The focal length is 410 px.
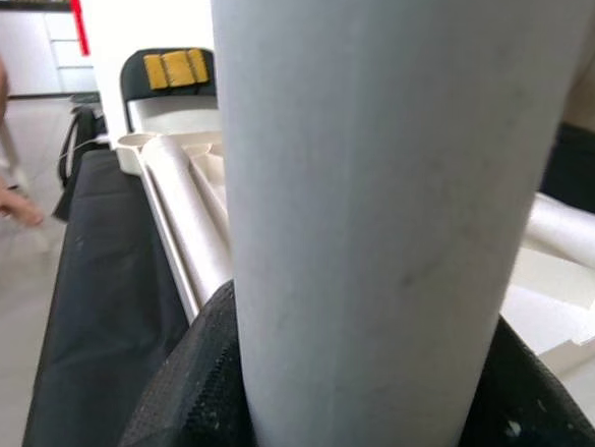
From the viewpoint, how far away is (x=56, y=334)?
234mm

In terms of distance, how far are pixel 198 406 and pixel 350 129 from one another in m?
0.041

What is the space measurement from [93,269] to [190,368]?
0.243 meters

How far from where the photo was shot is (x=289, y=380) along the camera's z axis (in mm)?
55

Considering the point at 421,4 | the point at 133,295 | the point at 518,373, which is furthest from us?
the point at 133,295

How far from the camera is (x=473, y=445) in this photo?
6.1 cm

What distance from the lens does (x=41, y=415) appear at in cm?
20.3

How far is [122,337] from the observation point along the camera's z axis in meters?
0.224

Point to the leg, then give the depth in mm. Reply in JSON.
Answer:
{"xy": [405, 204], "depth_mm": 49}

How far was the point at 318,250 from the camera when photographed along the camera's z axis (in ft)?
0.176

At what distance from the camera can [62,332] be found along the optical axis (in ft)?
0.765

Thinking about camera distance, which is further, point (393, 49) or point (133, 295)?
point (133, 295)

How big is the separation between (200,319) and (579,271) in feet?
0.772

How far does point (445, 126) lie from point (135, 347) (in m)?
0.214

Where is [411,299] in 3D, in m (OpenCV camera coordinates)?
(0.015, 0.010, 0.055)

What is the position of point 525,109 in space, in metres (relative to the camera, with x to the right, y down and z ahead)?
(0.026, -0.013, 0.047)

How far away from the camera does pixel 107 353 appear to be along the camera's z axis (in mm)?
217
